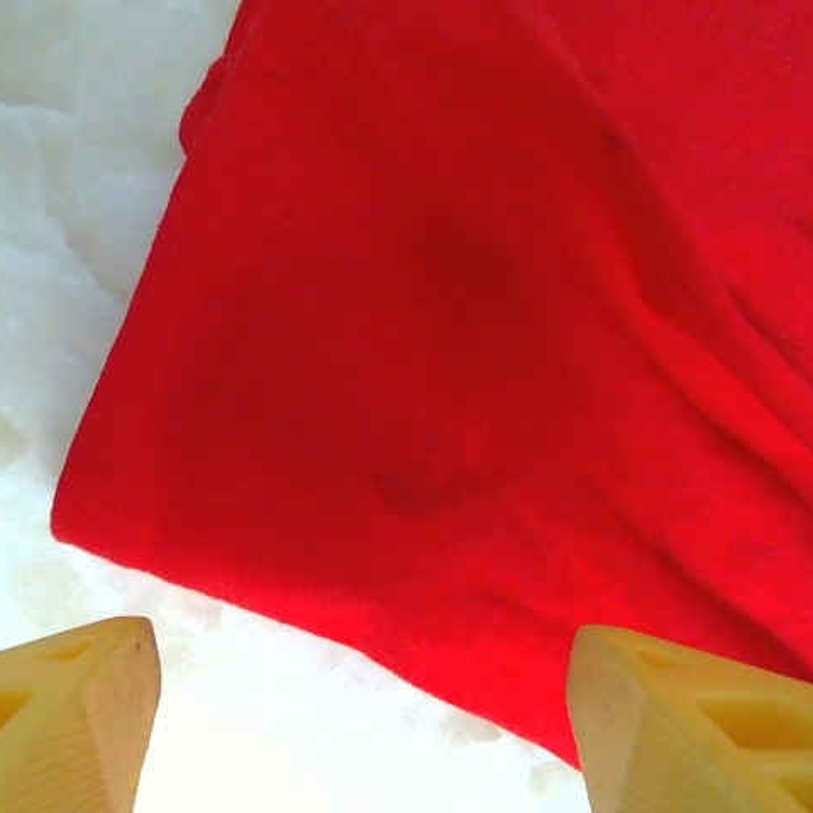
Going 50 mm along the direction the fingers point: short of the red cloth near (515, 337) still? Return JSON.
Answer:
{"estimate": true}
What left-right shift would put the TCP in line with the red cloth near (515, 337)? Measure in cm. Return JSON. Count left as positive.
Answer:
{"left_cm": -3.3}
